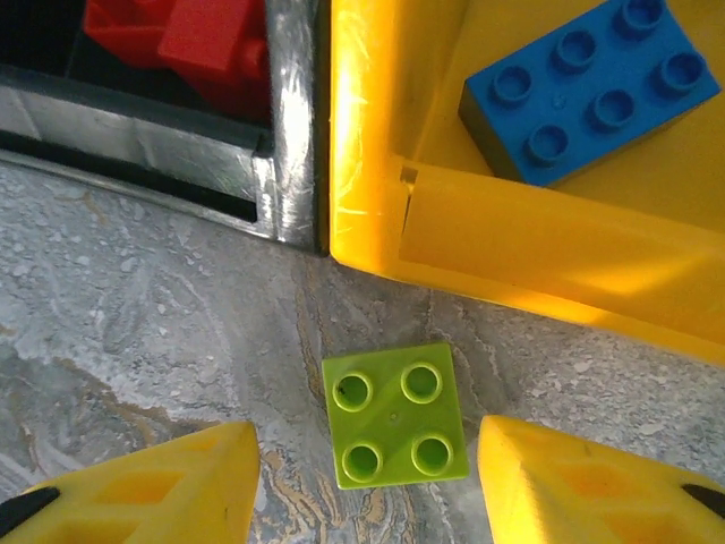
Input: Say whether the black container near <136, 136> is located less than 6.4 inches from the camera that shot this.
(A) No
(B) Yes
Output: (B)
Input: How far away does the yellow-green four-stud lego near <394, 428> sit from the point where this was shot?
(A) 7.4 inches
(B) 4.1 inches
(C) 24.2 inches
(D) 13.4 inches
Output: (B)
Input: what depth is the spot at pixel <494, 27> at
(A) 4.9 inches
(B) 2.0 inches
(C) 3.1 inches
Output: (A)
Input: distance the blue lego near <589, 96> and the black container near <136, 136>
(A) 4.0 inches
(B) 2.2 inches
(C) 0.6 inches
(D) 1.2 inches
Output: (A)
